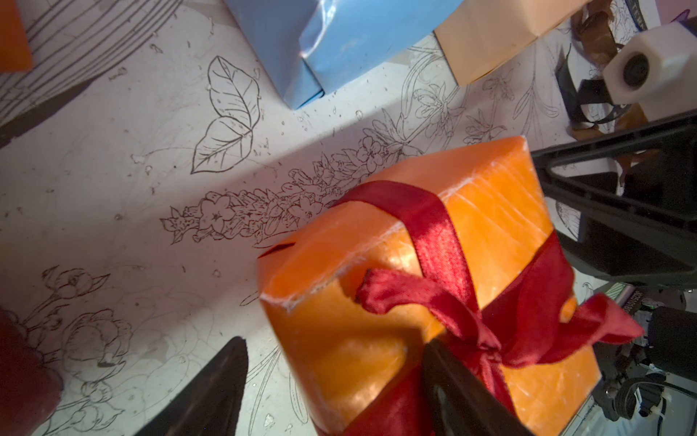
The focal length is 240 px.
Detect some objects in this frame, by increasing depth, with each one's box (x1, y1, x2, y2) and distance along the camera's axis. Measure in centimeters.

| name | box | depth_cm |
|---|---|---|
| orange object | [257, 137, 599, 436] | 8.1 |
| blue gift box | [225, 0, 462, 109] | 9.5 |
| red object | [337, 181, 644, 436] | 9.6 |
| light orange box | [435, 0, 588, 86] | 17.1 |

